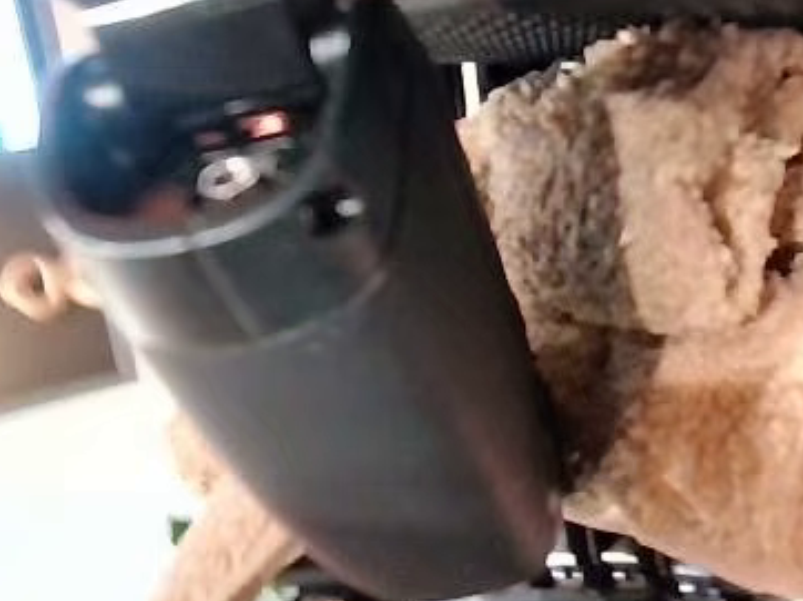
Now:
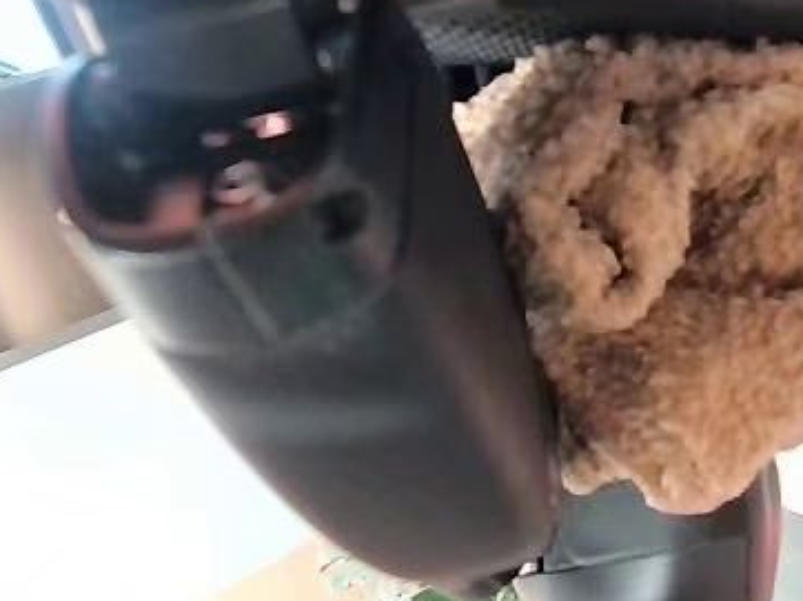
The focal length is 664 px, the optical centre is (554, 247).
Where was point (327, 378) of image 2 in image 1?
on the gripper
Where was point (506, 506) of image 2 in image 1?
on the gripper
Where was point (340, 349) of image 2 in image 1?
on the gripper
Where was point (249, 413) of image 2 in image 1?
on the gripper
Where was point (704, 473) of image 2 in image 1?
moved
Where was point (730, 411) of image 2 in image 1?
moved
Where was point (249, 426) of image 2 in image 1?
on the gripper
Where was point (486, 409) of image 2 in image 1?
on the gripper
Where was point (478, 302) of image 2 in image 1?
on the gripper
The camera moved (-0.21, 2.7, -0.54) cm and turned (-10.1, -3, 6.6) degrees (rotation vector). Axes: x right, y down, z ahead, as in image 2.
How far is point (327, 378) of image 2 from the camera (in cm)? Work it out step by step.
Same point in image 1: it moves with the camera, so can't triangulate
Depth by eye ~ 6.5 cm
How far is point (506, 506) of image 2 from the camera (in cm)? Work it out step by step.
Same point in image 1: it moves with the camera, so can't triangulate
Depth by eye ~ 8.2 cm
